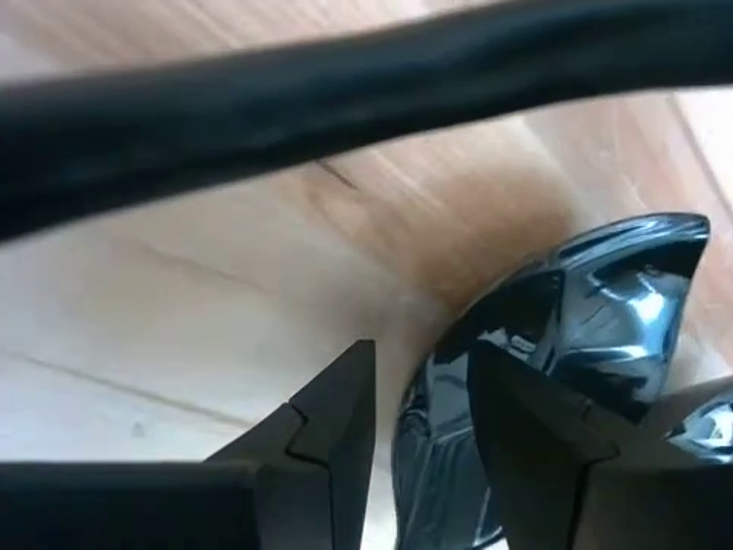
Input: Determine whether point (478, 249) is located at a distance greater than 0.06 metres from the camera.
Output: yes
Input: Point (655, 66) or point (225, 86): which one is nearer the camera?
Output: point (225, 86)
Input: Report the depth value at point (342, 381).
Output: 0.083 metres
Input: Let me know the depth of point (327, 430).
Output: 0.066 metres
Input: Depth to point (710, 312), please.
Output: 0.189 metres
